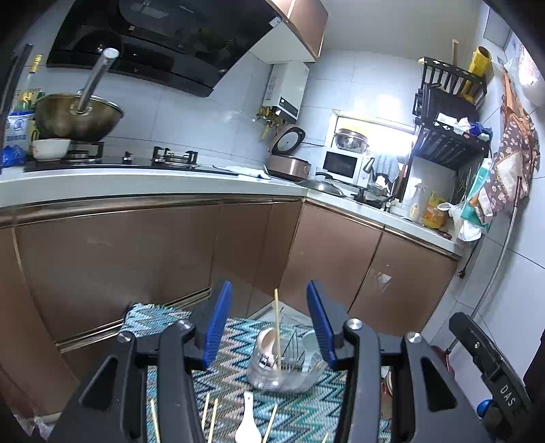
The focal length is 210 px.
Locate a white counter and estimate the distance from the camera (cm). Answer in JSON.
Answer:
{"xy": [136, 183], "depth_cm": 36.3}

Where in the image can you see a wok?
(78, 115)

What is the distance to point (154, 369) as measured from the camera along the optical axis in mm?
301

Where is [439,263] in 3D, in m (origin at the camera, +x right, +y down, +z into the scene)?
(0.823, 0.163, 0.755)

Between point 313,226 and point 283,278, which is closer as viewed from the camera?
point 313,226

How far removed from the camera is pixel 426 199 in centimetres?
114.0

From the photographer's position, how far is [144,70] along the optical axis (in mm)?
572

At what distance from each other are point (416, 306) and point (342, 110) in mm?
1501

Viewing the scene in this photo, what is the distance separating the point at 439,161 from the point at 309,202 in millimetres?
1019

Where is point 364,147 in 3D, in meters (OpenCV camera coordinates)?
(0.736, -0.639, 1.416)

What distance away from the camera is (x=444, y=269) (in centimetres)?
74.2

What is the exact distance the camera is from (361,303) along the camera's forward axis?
3.275ft

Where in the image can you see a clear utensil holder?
(284, 371)

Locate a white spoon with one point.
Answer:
(248,423)

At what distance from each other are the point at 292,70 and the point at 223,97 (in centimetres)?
61.9

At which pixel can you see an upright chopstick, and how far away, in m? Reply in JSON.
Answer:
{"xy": [278, 327], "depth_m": 0.345}

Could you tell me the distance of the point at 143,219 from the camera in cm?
41.1

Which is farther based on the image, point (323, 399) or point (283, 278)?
point (283, 278)

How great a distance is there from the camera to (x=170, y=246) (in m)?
0.51

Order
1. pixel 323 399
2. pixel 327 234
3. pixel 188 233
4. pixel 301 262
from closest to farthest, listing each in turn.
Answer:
pixel 323 399
pixel 188 233
pixel 327 234
pixel 301 262

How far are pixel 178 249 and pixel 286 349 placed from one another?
37.8 cm

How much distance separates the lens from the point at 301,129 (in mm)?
1469

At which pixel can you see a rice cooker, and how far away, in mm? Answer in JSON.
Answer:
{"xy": [290, 163], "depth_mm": 1431}
